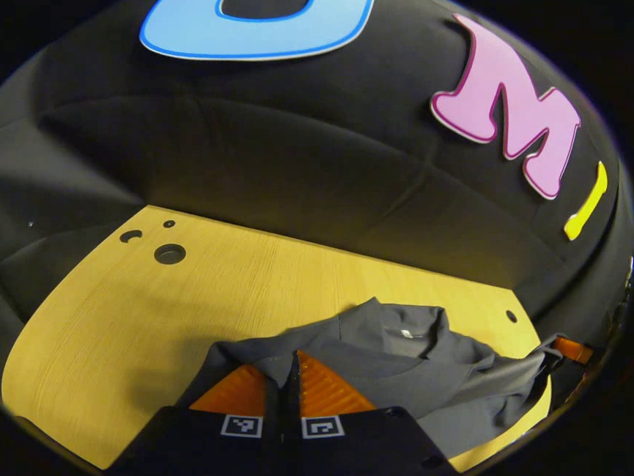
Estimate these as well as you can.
does point <302, 328> exceed 0.2 m in distance from the camera
=> yes
How much distance lies between the wooden table at <124, 326> and the grey shirt at <402, 363>, point to point?
=> It comes to 0.351 m.
What is the depth value of point <421, 350>?
=> Depth: 0.289 m.
Which sits in front relative to the camera, the wooden table at <124, 326> or the grey shirt at <402, 363>?
=> The wooden table, I think.
From where this photo was taken, how far away is point <223, 153>?
=> Depth: 0.294 m.
From where this photo was taken, how far away is point <273, 83>?
=> I'd estimate 0.216 m.
